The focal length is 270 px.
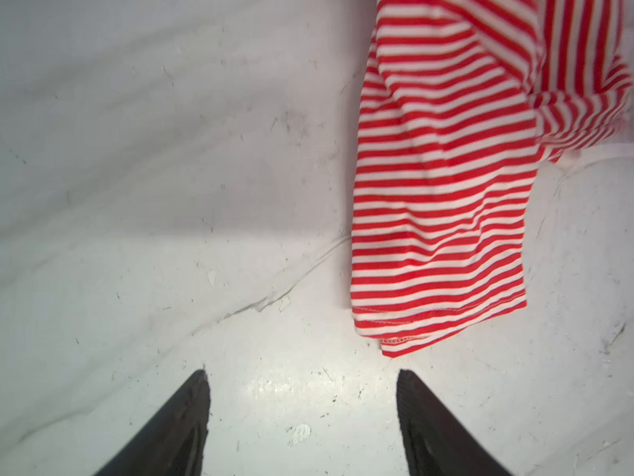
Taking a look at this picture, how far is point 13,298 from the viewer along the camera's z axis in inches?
6.81

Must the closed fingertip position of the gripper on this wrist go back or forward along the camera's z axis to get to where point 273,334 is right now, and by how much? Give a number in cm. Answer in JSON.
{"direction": "forward", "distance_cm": 10.2}

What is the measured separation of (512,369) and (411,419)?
0.200 meters

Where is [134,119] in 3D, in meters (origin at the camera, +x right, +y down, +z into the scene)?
(-0.128, -0.078, 0.181)

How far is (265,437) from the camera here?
0.199 meters

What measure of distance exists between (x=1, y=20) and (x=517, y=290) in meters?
0.407

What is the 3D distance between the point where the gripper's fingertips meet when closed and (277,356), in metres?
0.112

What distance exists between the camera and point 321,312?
203 mm

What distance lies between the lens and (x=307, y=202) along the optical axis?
200 mm

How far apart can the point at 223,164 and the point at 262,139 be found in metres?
0.033

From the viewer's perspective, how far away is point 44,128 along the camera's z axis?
0.173m

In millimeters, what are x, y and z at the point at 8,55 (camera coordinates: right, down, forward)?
(-207, -114, 169)

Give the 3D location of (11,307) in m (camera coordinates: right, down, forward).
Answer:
(-0.206, 0.044, 0.173)

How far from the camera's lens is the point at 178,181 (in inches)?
7.34

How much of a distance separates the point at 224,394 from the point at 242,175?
0.493ft

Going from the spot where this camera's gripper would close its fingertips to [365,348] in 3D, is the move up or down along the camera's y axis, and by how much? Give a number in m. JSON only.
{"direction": "down", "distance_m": 0.031}

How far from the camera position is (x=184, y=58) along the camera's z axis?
0.608 ft

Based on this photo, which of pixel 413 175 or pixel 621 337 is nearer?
pixel 413 175

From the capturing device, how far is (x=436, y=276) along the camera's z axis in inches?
7.57

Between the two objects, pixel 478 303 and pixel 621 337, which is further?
pixel 621 337

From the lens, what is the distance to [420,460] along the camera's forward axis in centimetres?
8.3

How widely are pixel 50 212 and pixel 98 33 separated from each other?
120 mm

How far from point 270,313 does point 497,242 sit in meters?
0.169

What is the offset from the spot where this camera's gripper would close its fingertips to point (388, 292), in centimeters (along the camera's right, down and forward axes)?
(5.3, -1.3, 9.5)
